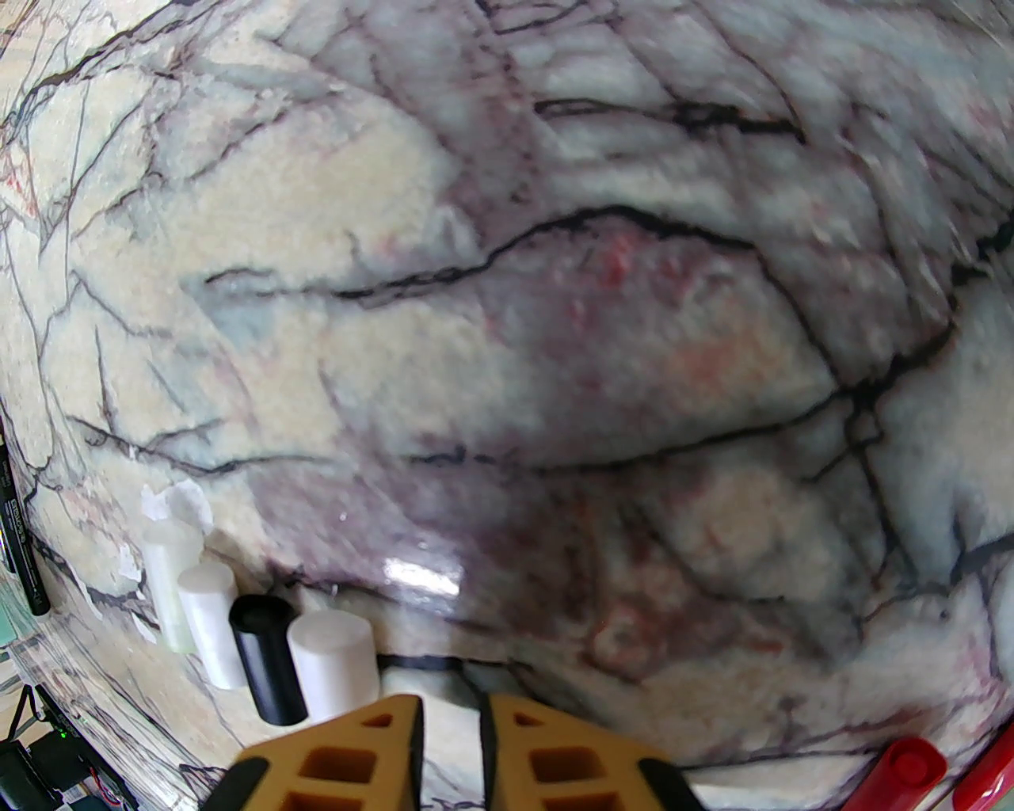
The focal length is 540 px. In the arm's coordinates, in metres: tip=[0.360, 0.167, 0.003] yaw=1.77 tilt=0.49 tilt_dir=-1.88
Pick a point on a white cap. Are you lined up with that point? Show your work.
White cap: at (333, 646)
Going straight down, the gripper lands at: (473, 668)
Gap right in the picture ≈ -0.025 m
Gap up in the picture ≈ 0.004 m
Picture right, in the arm's axes = (cos(yaw), sin(yaw)) = (cos(1.77), sin(1.77)) = (-0.198, 0.980)
Picture up, in the arm's axes = (-sin(yaw), cos(yaw)) = (-0.980, -0.198)
Move = gap right × picture right + gap up × picture up = -0.025 × (-0.198, 0.980) + 0.004 × (-0.980, -0.198) = (0.001, -0.025) m
Target = tip + move = (0.360, 0.167) + (0.001, -0.025) = (0.361, 0.142) m
Distance to move = √(0.001² + (-0.025)²) = 0.025 m
Lined up (within 0.02 m)? 0.025 ≥ 0.02, so no
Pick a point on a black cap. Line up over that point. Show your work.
Black cap: at (258, 618)
Going straight down, the gripper lands at: (473, 668)
Gap right in the picture ≈ -0.047 m
Gap up in the picture ≈ 0.001 m
Picture right, in the arm's axes = (cos(yaw), sin(yaw)) = (cos(1.77), sin(1.77)) = (-0.198, 0.980)
Picture up, in the arm's axes = (-sin(yaw), cos(yaw)) = (-0.980, -0.198)
Move = gap right × picture right + gap up × picture up = -0.047 × (-0.198, 0.980) + 0.001 × (-0.980, -0.198) = (0.008, -0.046) m
Target = tip + move = (0.360, 0.167) + (0.008, -0.046) = (0.368, 0.121) m
Distance to move = √(0.008² + (-0.046)²) = 0.047 m
Lined up already (within 0.02 m)? 0.047 ≥ 0.02, so no
